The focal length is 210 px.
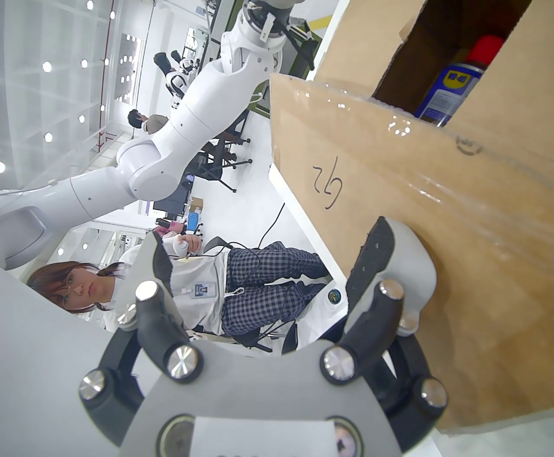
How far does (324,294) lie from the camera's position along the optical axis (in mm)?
713

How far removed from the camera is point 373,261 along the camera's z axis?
0.09 m

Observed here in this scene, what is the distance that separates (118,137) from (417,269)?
716.4 centimetres

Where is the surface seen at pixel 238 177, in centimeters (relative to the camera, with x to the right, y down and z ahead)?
(-45.4, -55.9, 284.5)

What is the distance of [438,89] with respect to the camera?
0.619 feet

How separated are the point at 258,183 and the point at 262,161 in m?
0.24

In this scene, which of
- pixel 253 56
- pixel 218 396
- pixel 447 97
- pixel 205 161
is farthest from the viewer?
pixel 205 161

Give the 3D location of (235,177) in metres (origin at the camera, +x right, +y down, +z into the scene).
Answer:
(-0.513, -0.578, 2.940)

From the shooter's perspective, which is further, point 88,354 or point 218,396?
point 88,354

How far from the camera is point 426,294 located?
2.87 inches

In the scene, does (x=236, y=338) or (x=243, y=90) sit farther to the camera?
(x=236, y=338)

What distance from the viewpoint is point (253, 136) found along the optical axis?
260.0 centimetres

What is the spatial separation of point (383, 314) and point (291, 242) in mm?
1460

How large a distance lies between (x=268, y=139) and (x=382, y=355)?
232.5 cm

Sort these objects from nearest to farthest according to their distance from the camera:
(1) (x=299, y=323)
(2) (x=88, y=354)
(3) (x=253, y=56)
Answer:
(2) (x=88, y=354) < (3) (x=253, y=56) < (1) (x=299, y=323)

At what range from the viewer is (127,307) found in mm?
77

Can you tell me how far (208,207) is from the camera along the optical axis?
4.03m

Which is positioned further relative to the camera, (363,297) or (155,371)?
(155,371)

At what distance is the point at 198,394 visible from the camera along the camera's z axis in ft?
0.16

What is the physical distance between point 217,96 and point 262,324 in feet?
2.56

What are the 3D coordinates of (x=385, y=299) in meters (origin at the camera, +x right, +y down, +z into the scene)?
(0.039, 0.028, 0.069)

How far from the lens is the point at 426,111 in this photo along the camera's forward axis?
197 mm

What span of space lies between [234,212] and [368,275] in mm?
2683
